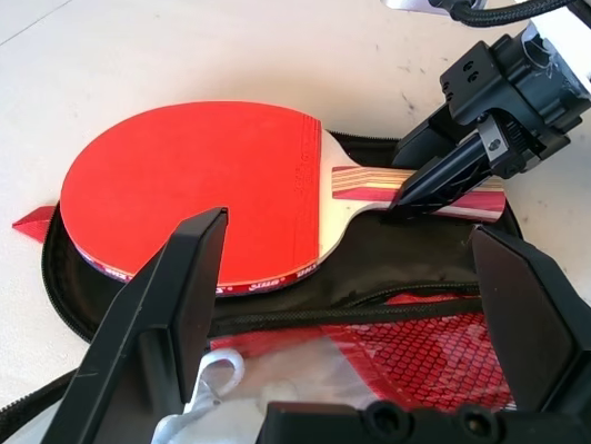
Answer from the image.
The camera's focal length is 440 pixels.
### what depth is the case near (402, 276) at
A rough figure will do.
~25 cm.

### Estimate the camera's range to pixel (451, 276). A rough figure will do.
~25 cm.

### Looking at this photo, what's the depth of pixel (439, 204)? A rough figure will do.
~25 cm.

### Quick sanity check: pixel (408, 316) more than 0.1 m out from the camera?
Yep.

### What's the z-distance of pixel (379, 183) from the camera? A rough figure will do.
~26 cm.

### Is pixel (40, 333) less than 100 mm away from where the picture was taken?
Nope.

